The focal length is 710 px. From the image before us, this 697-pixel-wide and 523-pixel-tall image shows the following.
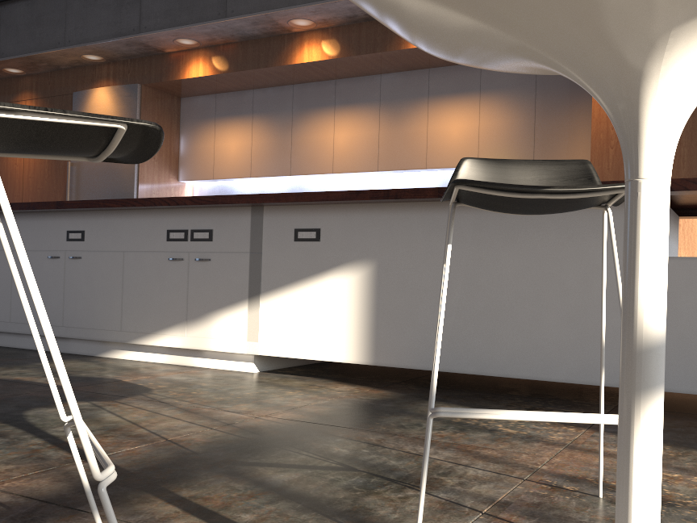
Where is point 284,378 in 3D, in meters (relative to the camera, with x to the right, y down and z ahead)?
(-0.33, 0.61, 3.74)

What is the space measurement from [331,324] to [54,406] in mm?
1357

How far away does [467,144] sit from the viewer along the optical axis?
20.2 feet

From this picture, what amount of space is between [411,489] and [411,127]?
4998 mm

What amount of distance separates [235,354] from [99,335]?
101 centimetres

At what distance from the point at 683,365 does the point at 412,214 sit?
54.5 inches

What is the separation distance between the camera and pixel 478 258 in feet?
10.7

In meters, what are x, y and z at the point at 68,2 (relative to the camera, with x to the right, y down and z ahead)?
(-2.72, -2.53, 7.22)

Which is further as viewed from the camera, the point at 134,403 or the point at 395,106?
the point at 395,106

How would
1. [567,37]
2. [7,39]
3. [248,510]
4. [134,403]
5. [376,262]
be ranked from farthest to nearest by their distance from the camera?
[7,39] → [376,262] → [134,403] → [248,510] → [567,37]

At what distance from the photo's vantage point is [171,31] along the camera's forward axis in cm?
658

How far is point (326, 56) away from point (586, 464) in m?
4.91

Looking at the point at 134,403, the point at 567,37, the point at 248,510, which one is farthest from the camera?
the point at 134,403

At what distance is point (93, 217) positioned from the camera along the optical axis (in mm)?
4554

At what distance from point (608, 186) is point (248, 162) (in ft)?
20.6

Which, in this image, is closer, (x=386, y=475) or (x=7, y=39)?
(x=386, y=475)

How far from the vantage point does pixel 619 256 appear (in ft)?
9.67

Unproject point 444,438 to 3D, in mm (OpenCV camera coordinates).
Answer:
(321, 594, 2369)

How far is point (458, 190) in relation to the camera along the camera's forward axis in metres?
1.48

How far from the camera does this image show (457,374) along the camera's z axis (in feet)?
13.5

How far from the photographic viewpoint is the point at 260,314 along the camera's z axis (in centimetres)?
388

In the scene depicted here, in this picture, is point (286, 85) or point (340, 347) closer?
point (340, 347)

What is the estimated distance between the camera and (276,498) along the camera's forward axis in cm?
168
